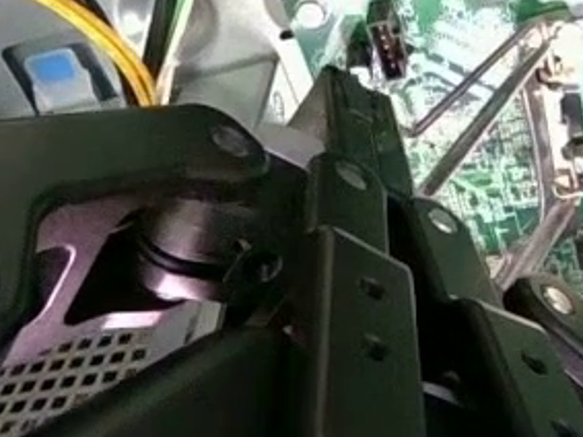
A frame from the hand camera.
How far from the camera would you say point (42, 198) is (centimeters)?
8.7
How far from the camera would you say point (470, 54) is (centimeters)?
19.1
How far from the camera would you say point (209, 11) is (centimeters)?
20.3
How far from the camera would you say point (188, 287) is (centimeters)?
11.5
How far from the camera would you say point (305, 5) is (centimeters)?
18.6
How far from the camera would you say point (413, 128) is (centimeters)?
20.7
